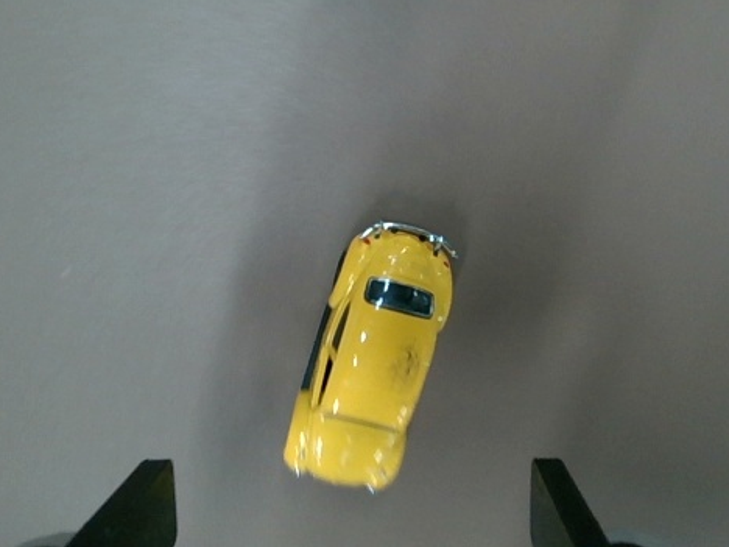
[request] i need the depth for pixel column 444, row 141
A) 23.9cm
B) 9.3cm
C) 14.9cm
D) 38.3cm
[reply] A) 23.9cm
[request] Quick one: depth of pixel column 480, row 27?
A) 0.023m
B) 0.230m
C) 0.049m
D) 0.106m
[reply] B) 0.230m
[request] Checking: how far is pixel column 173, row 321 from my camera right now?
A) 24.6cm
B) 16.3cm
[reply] A) 24.6cm
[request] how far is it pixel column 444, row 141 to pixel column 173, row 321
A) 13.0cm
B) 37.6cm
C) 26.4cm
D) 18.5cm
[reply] A) 13.0cm
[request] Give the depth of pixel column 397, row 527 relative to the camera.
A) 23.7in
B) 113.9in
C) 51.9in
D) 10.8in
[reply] D) 10.8in
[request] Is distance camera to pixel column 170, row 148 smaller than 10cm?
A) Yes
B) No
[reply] B) No
